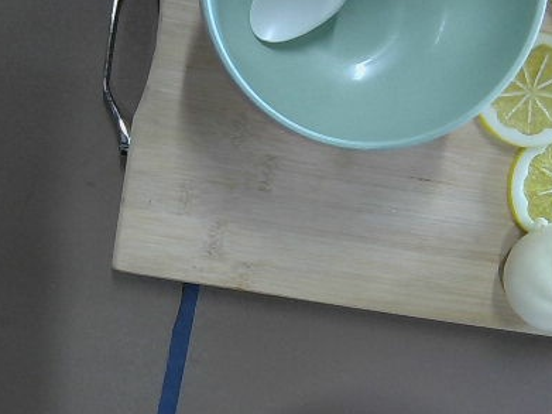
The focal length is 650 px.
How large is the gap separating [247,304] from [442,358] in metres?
0.11

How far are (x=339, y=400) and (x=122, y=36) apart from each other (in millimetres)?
226

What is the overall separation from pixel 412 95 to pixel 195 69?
105mm

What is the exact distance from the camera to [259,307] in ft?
1.15

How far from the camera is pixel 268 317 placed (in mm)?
352

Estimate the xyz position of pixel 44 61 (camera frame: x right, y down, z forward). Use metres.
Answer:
(-0.116, -0.073, 0.320)

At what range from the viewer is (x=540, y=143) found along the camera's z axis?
0.36m

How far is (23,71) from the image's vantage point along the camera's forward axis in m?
0.32

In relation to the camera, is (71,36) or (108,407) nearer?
(71,36)

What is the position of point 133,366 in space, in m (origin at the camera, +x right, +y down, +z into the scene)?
(-0.076, 0.086, 0.343)

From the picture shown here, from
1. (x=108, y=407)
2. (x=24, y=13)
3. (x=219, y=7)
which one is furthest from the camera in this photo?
(x=108, y=407)

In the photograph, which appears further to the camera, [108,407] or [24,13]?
[108,407]

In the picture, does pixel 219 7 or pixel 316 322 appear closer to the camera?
pixel 219 7

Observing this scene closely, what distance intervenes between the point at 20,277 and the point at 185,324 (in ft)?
0.30

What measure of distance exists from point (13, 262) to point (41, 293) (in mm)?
22

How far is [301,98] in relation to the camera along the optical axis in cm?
29.2

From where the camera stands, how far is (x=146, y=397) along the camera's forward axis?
346mm

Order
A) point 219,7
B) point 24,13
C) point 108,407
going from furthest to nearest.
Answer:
point 108,407, point 24,13, point 219,7

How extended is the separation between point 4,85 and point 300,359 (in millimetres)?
211

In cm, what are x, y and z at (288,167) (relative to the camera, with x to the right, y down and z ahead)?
(0.6, -2.0, 33.8)

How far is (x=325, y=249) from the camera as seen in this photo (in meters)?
0.35

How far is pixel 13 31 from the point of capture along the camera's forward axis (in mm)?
316

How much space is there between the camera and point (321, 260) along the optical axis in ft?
1.14
